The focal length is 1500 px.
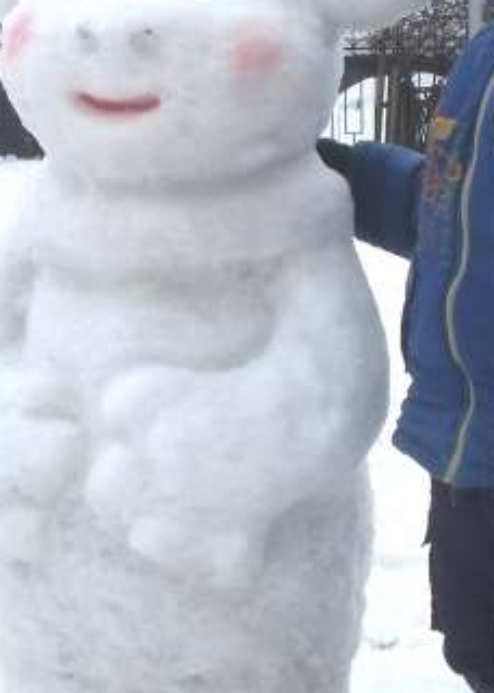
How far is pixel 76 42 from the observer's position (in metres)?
1.92

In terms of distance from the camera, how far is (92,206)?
6.70 feet

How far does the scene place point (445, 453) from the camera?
2.03m

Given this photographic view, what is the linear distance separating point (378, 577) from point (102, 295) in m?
1.73

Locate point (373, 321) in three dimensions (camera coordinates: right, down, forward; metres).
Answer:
(0.18, -0.03, 2.10)

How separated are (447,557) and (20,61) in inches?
36.1

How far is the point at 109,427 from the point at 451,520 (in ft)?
1.67

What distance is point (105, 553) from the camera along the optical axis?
6.76 ft

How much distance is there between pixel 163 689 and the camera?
2.14 m

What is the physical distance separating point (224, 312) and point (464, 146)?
0.40 meters

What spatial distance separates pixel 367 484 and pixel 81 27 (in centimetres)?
78

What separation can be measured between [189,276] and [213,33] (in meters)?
0.32

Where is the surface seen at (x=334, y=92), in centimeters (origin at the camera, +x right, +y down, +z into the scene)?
(12, -36, 211)

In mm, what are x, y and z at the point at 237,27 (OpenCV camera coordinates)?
(-12, -408, 1912)

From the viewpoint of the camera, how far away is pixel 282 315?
2.02 meters

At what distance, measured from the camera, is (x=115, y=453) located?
1.98m

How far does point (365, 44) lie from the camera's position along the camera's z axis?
893cm

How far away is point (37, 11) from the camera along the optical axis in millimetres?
2015
